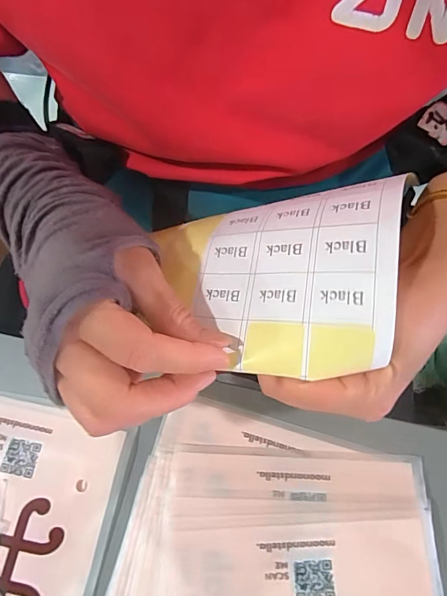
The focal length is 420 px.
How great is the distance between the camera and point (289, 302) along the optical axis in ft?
0.700

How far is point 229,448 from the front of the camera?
277mm

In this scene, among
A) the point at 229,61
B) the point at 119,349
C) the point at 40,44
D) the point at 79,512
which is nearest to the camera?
the point at 119,349

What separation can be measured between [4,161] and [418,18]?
22.9 cm

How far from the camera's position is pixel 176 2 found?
0.199 meters

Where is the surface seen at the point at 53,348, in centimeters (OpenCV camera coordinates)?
(-7.7, 2.3, 18.7)

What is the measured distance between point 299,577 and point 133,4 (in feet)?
1.065

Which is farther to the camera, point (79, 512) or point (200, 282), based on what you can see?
point (79, 512)

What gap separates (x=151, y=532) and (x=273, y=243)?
196mm

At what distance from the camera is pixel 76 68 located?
0.815 ft

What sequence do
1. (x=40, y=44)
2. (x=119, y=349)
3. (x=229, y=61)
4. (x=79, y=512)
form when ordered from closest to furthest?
(x=119, y=349) < (x=229, y=61) < (x=40, y=44) < (x=79, y=512)

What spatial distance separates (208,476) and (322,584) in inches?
3.54

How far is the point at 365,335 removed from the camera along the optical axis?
19.8 cm

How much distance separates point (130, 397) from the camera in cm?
18.9

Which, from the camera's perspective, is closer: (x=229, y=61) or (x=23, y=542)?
(x=229, y=61)

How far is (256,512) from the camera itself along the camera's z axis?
0.843 feet

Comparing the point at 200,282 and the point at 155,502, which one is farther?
the point at 155,502

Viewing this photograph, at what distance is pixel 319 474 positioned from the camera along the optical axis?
0.875 ft

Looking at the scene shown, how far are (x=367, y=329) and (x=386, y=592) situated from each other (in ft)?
0.534

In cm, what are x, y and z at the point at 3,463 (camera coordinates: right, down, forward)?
(-14.8, 11.2, 28.0)

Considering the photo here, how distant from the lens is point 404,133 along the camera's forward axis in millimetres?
262

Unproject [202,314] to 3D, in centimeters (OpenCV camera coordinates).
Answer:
(-1.2, 0.9, 23.1)

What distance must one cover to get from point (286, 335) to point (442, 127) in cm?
17.6
